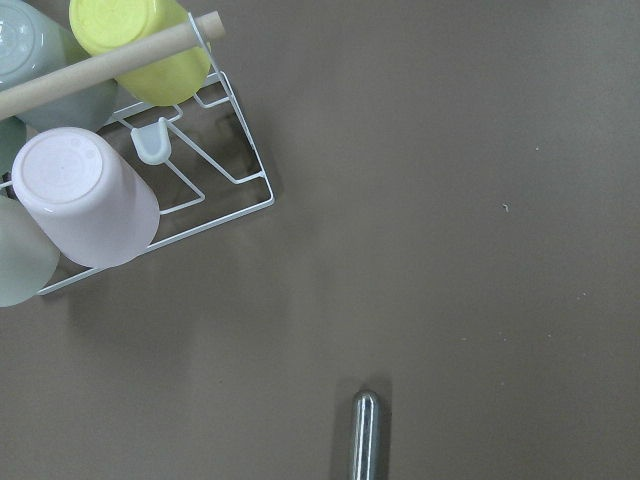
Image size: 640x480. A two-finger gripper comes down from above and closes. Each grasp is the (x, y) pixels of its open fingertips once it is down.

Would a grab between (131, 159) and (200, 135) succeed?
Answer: Yes

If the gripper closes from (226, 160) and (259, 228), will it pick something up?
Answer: No

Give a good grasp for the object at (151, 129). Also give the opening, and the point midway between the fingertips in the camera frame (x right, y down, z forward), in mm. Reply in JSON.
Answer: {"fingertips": [[134, 165], [199, 133]], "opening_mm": 46, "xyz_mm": [-97, -59, 295]}

